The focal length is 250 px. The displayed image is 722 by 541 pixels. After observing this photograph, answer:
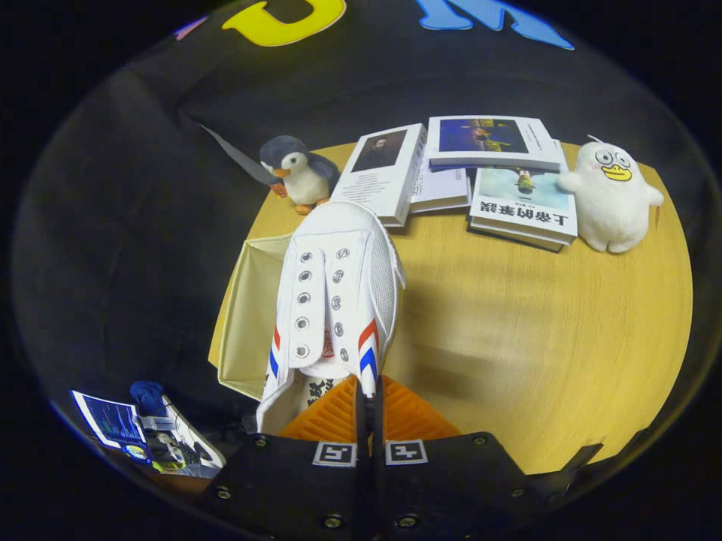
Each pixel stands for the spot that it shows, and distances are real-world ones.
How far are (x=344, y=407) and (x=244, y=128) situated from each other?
1061 millimetres

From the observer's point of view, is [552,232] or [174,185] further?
[174,185]

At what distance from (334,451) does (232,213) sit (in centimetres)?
119.5

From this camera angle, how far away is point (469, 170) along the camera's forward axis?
0.369m

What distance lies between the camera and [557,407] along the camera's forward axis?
8.72 inches

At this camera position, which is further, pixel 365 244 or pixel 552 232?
pixel 552 232

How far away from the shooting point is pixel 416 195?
40.9 cm

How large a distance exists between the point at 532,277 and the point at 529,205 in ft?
0.427

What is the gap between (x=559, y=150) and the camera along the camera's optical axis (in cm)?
27.2

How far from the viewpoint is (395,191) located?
39.1 centimetres

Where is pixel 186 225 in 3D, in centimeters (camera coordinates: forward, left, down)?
(84.2, 73.7, -22.4)

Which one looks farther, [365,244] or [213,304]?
[213,304]

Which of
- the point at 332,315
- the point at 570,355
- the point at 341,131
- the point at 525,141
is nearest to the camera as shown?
the point at 332,315

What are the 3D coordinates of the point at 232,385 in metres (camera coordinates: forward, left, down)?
(0.296, 0.196, 0.193)

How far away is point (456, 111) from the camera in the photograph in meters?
0.481

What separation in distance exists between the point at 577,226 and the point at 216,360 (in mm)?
922

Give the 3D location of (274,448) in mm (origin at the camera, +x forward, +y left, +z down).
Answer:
(58, 31, 68)

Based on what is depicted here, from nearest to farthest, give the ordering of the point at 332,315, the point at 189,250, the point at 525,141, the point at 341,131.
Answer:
the point at 332,315
the point at 525,141
the point at 341,131
the point at 189,250

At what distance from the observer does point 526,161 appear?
11.86 inches

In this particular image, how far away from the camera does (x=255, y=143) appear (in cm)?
82.5

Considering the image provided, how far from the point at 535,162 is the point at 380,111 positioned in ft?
1.551

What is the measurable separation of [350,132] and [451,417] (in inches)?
34.55

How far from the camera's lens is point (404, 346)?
1.249 ft
